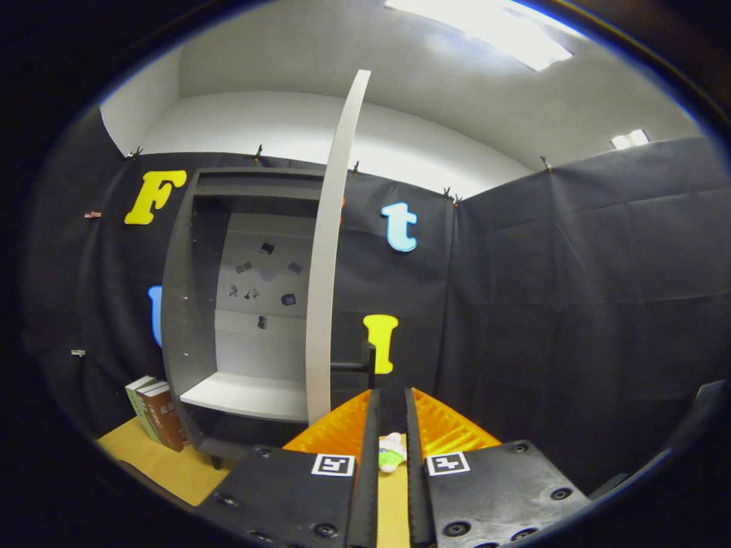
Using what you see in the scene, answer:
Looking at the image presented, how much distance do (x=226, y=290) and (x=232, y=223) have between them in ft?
0.876

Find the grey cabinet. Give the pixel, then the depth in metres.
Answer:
(191, 305), 0.561 metres

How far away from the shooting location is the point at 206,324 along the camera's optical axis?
64.8 centimetres

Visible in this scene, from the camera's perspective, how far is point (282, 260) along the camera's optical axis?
80.3 cm

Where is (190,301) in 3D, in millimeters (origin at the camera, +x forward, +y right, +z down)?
(557, -480, 77)

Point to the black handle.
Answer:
(368,363)

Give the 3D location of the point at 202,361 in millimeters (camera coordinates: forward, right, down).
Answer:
(593, -501, 292)

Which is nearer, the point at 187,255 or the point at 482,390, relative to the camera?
the point at 187,255

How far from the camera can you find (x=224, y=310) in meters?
0.728

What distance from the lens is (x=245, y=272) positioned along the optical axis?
76.9 cm

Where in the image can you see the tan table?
(158,465)

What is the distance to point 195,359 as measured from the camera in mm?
551

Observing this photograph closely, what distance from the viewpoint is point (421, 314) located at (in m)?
1.139

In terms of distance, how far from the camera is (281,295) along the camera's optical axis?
78.2 centimetres

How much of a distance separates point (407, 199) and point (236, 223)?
0.825 metres

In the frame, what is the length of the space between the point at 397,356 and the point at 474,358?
356 mm

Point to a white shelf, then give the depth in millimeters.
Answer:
[246,394], 547 millimeters

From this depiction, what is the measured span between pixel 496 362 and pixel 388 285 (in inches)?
24.45

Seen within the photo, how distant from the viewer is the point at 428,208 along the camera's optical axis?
123.6cm

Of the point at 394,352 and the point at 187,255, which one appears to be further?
the point at 394,352

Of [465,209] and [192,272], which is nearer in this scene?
[192,272]
